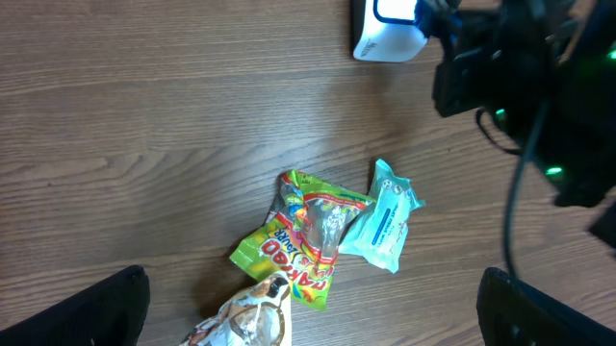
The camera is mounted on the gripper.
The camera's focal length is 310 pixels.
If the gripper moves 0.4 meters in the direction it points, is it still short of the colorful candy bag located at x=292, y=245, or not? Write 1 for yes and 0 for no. 0
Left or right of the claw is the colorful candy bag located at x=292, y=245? left
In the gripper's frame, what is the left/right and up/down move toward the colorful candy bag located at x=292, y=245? left: 0.021 meters / down: 0.165 meters
